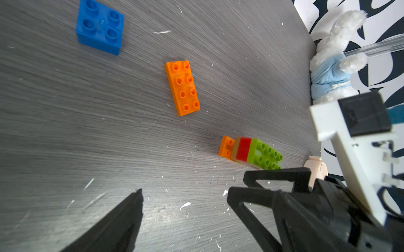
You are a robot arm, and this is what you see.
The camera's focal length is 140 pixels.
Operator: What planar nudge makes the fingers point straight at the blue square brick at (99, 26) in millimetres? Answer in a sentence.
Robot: Centering the claw on the blue square brick at (99, 26) means moving it 93mm to the left and 102mm up.
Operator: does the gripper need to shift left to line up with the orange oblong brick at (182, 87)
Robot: yep
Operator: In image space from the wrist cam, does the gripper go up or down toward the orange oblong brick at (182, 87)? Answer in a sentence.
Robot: In my own camera frame, to point at the orange oblong brick at (182, 87) I have to go up.
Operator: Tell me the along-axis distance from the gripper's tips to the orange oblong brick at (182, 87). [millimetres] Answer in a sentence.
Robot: The axial distance from the jaws to the orange oblong brick at (182, 87) is 118mm.
